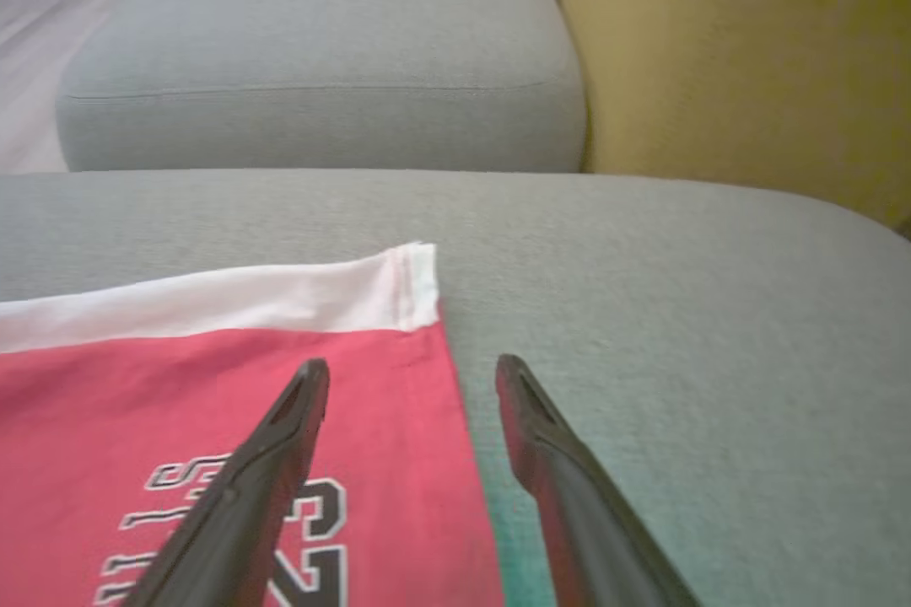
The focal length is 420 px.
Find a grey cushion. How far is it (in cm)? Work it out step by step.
Location: (212, 83)
Endpoints: (61, 85), (580, 85)
Apparent size = 580 - 61 = 519 px
Real size ≈ 51.3 cm
Depth = focal length * real size / apparent size = 420 * 51.3 / 519 = 41.5 cm
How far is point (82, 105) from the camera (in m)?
0.403
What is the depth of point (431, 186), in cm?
23.4
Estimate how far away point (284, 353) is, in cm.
16.9
